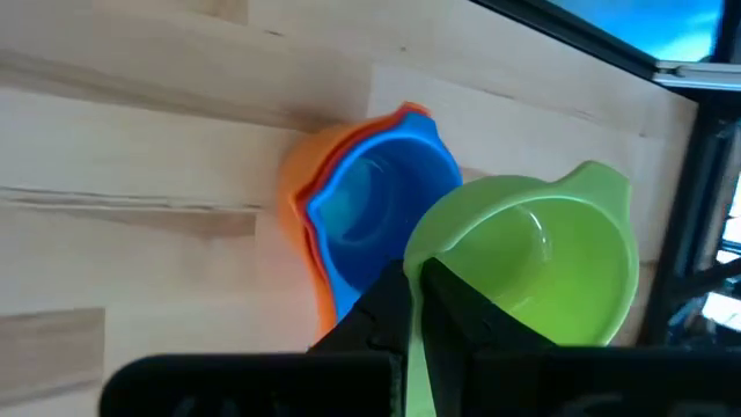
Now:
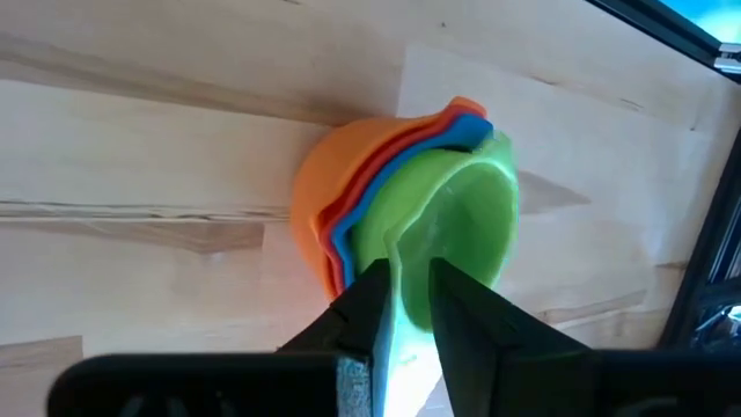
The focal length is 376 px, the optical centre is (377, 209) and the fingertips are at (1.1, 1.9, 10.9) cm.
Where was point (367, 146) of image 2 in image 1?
[333, 141]
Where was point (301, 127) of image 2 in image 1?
[283, 134]
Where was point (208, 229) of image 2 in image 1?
[209, 219]
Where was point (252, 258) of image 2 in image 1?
[246, 244]
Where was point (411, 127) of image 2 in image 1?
[368, 124]
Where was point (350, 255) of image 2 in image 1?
[322, 224]
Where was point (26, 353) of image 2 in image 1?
[55, 321]
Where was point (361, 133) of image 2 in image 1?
[331, 134]
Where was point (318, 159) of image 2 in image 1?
[297, 157]
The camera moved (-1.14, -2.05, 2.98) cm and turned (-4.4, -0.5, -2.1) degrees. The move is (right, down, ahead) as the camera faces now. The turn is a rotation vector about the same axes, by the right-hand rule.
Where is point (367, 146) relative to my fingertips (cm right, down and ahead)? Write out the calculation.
Match in image 1: (333, 141)
Lens distortion: small
Without the rotation = (333, 141) rotated by (4.4, 0.5, 2.1) degrees = (339, 109)
Parallax in y = 109 − 146 = -37 px
Pixels from centre = 109 − 209 = -100 px
Depth = (focal length × move down − pixels from centre × move ahead) ÷ parallax = (376 × (-2.05) − (-100) × 2.98) ÷ (-37) = (-770.8 − (-298)) ÷ (-37) = -472.8 ÷ (-37) = 12.8 cm
Right of the camera = (x − centre x) × depth ÷ focal length = (367 − 377) × 12.8 ÷ 376 = -0.3 cm
Down from the camera = (y − centre y) × depth ÷ focal length = (146 − 209) × 12.8 ÷ 376 = -2.1 cm
Offset = (right, down, depth) − fingertips = (-0.3, -2.1, 12.8) − (1.1, 1.9, 10.9) = (-1.4, -4.0, 1.9) cm
Between the fingers? no
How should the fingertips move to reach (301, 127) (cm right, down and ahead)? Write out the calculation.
Match in image 1: (283, 134)
Lens distortion: small
Without the rotation = (283, 134) rotated by (4.4, 0.5, 2.1) degrees = (288, 100)
Parallax in y = 100 − 127 = -27 px
Pixels from centre = 100 − 209 = -109 px
Depth = (focal length × move down − pixels from centre × move ahead) ÷ parallax = (376 × (-2.05) − (-109) × 2.98) ÷ (-27) = (-770.8 − (-324.82)) ÷ (-27) = -445.98 ÷ (-27) = 16.5 cm
Right of the camera = (x − centre x) × depth ÷ focal length = (301 − 377) × 16.5 ÷ 376 = -3.3 cm
Down from the camera = (y − centre y) × depth ÷ focal length = (127 − 209) × 16.5 ÷ 376 = -3.6 cm
Offset = (right, down, depth) − fingertips = (-3.3, -3.6, 16.5) − (1.1, 1.9, 10.9) = (-4.4, -5.5, 5.6) cm
Between the fingers? no
